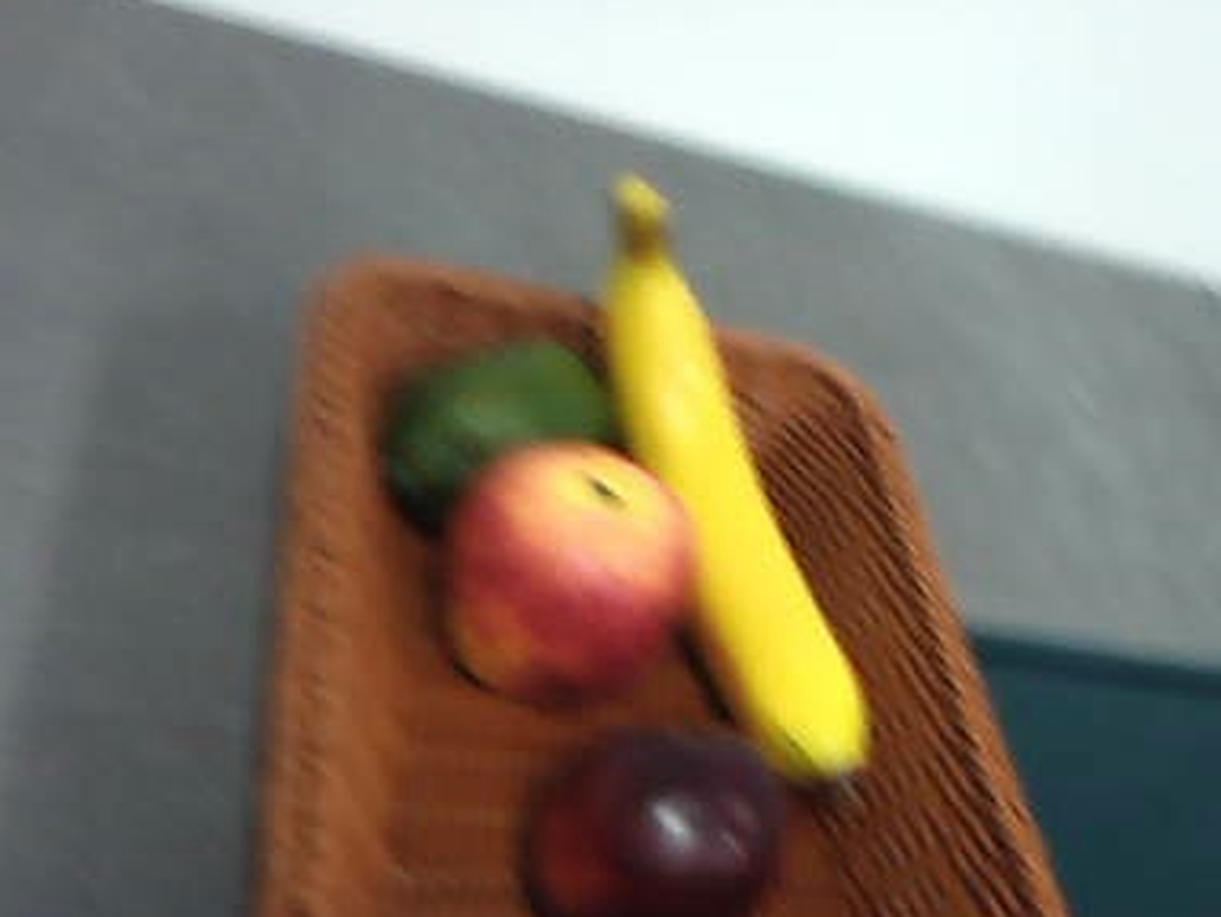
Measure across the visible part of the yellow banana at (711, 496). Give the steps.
Physical size ≈ 17.7 cm
Edge pixels: (617, 259), (826, 781)
Apparent size = √((826 - 617)² + (781 - 259)²) = 562 px
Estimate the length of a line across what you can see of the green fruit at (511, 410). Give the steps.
Physical size ≈ 6.9 cm
Edge pixels: (388, 469), (590, 373)
Apparent size = √((590 - 388)² + (469 - 373)²) = 224 px
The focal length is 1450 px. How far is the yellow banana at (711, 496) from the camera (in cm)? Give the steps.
Distance = focal length × physical size / apparent size = 1450 × 17.7 / 562 = 45.7 cm
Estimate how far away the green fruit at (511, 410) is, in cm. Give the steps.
Distance = focal length × physical size / apparent size = 1450 × 6.9 / 224 = 44.7 cm
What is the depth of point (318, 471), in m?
0.387
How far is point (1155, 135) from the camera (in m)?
0.803
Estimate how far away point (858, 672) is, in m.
0.459
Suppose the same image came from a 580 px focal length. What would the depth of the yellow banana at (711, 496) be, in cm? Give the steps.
Distance = focal length × physical size / apparent size = 580 × 17.7 / 562 = 18.3 cm
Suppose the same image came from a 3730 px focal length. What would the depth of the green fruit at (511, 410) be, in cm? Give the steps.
Distance = focal length × physical size / apparent size = 3730 × 6.9 / 224 = 114.9 cm
